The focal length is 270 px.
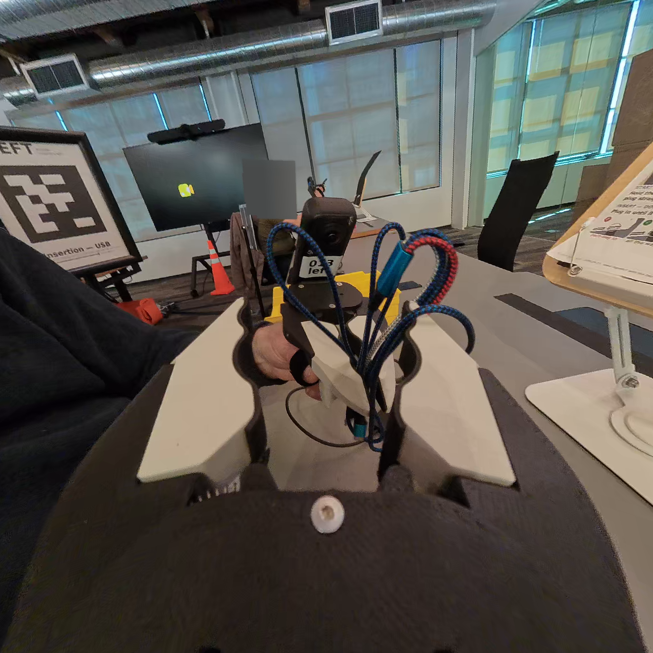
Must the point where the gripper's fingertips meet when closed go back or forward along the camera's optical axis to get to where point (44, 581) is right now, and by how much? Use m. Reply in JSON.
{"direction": "back", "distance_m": 0.108}

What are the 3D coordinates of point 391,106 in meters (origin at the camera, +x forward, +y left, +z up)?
(4.445, -1.051, 3.562)

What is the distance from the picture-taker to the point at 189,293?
402.3cm

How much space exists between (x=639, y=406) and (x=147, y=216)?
19.045ft

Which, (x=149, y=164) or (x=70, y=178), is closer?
(x=70, y=178)

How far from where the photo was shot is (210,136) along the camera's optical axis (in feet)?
10.643

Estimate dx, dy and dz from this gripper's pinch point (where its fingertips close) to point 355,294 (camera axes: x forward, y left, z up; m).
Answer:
(0.117, -0.028, 0.017)

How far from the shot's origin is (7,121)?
3.750 metres

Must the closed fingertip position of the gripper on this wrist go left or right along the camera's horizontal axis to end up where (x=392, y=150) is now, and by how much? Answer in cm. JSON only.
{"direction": "right", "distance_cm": 113.6}

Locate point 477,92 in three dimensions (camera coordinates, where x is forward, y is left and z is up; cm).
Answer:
(416.9, -229.5, 356.3)

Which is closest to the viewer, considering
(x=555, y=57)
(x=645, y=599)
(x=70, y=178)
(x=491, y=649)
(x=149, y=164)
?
(x=491, y=649)

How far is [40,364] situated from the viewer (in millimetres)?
268

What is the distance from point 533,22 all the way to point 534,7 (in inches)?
50.52

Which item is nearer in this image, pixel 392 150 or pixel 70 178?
pixel 70 178

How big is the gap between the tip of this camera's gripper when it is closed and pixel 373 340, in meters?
0.051

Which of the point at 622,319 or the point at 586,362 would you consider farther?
the point at 586,362

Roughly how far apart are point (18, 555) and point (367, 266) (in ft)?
3.821

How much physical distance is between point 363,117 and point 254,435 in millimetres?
5640

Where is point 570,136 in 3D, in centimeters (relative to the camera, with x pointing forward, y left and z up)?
(438.5, -391.1, 303.5)

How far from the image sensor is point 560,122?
169.93 inches

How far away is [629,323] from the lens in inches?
19.74

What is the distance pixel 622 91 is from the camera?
4.069m

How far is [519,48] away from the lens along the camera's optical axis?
3.934m

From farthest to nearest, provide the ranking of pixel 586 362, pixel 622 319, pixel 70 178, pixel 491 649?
pixel 70 178 > pixel 586 362 > pixel 622 319 > pixel 491 649

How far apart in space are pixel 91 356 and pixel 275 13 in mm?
5241

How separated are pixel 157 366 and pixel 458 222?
18.359ft

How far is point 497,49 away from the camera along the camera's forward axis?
3930 millimetres
